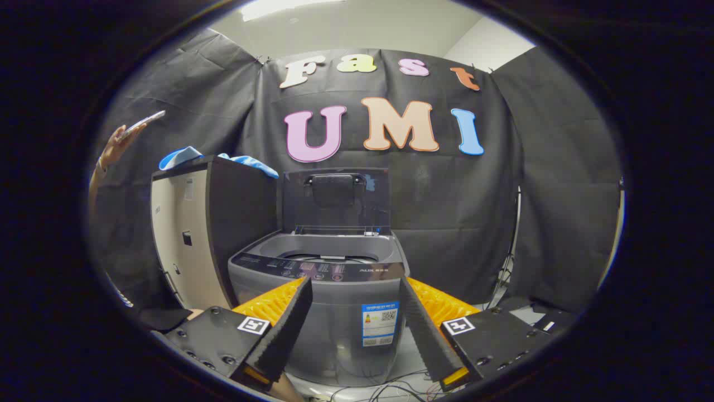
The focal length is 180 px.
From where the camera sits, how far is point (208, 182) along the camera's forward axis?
25.2 cm

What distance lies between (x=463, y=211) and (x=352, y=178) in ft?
1.705

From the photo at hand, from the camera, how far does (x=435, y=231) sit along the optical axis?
724 millimetres

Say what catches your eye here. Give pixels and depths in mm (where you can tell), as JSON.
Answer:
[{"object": "tall cabinet", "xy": [209, 234], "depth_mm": 257}, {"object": "white ceiling", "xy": [357, 28]}, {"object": "thin stand", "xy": [510, 251], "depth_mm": 805}, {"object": "bright strip light", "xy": [279, 6]}]

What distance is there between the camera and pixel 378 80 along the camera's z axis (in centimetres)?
67.8

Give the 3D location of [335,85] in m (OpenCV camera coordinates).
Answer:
(-0.129, -0.686, 0.689)

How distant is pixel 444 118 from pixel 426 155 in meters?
0.249

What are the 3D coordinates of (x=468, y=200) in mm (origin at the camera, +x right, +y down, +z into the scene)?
(471, -41, 711)

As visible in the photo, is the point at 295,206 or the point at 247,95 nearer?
the point at 295,206

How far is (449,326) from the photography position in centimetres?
6.6

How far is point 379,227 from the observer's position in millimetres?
557

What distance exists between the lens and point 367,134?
0.700m

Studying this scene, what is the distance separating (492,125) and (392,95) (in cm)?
55.6

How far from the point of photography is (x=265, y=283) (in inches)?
9.67

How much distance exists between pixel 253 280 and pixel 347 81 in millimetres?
964

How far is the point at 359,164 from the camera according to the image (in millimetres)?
714

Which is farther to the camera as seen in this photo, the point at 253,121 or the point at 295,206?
the point at 253,121
